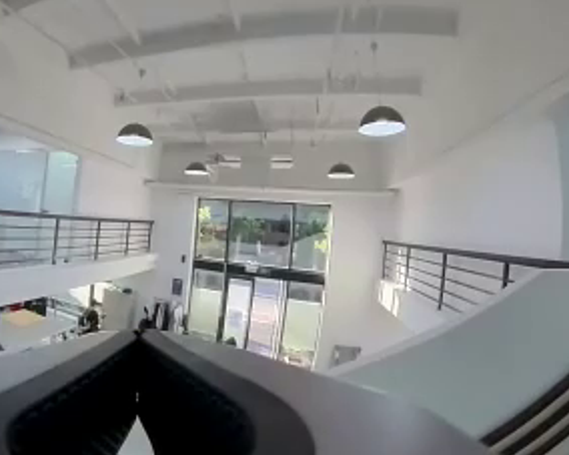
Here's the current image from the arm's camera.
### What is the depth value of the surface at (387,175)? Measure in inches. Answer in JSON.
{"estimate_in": 257.7}

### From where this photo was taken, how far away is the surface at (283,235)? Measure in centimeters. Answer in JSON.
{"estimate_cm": 697.8}

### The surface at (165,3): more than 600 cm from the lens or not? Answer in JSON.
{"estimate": false}

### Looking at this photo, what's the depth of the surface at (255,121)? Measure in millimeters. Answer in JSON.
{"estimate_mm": 5535}

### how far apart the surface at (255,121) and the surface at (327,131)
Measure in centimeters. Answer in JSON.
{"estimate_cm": 130.4}

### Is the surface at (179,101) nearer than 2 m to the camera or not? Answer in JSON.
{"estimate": false}

